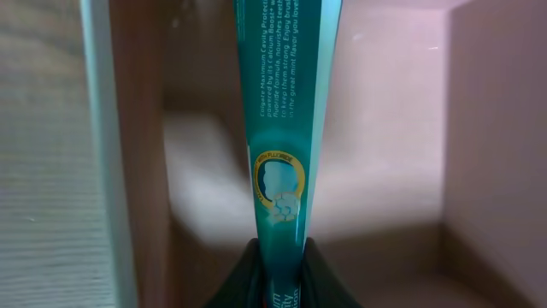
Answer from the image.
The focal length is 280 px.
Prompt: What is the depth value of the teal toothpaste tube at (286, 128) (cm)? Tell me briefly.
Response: I'd say 6 centimetres.

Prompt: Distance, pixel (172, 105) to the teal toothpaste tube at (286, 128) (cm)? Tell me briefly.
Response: Approximately 10 centimetres.

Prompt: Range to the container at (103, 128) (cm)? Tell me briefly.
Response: Somewhere near 14 centimetres.

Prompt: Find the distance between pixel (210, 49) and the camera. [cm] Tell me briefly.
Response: It's roughly 14 centimetres from the lens.

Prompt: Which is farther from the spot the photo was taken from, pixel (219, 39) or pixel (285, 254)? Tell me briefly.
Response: Pixel (219, 39), by depth.

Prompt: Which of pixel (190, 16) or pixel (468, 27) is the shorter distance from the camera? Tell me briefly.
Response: It looks like pixel (190, 16) is nearer.

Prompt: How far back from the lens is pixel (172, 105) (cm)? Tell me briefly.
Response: I'd estimate 14 centimetres.

